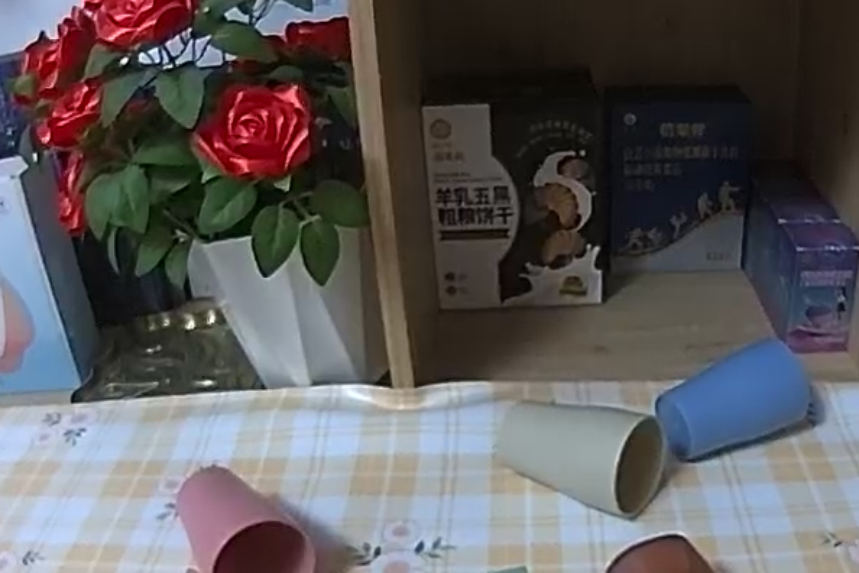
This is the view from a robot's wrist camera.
**Question:** Starting at the beige cup near x=595, y=453 in the picture, which horizontal direction leads toward the pink cup near x=256, y=557, right or left?
**Answer:** left

**Question:** Taking error as where the robot ended minus where it should be, in image x increasing rightward: if it should be at the beige cup near x=595, y=453 but ended at the pink cup near x=256, y=557, is the error positive or negative?
**Answer:** negative

